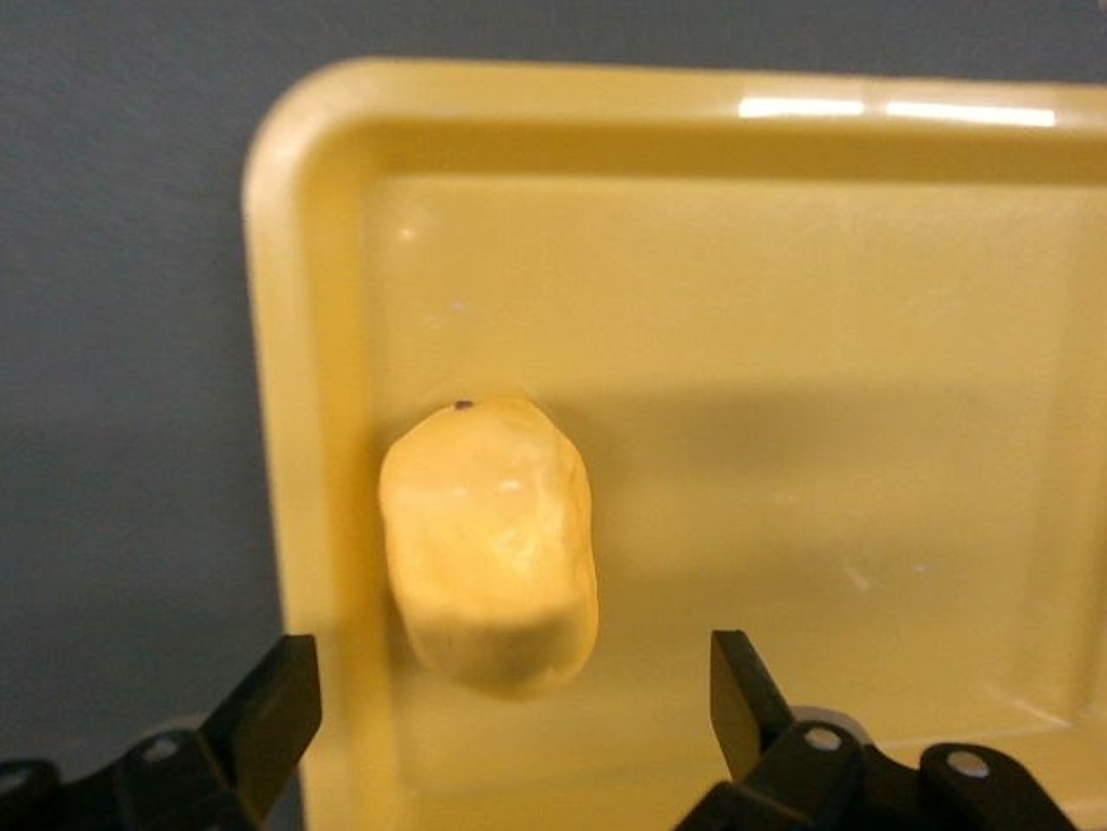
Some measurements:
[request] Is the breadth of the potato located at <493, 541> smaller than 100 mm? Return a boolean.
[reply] True
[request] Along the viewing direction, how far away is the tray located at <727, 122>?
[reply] Its depth is about 19.1 cm.
